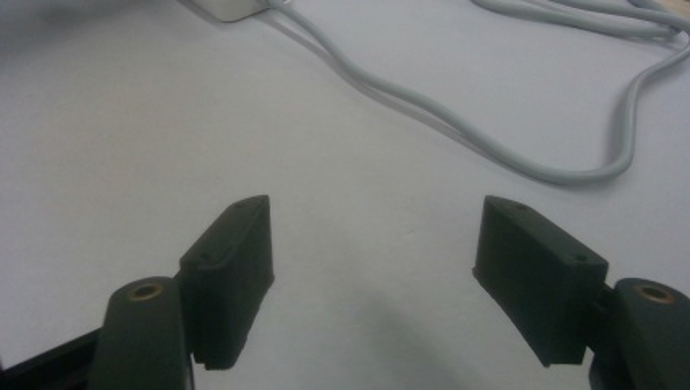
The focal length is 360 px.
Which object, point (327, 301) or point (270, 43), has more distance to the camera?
point (270, 43)

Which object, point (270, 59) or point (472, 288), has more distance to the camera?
point (270, 59)

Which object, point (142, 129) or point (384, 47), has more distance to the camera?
point (384, 47)

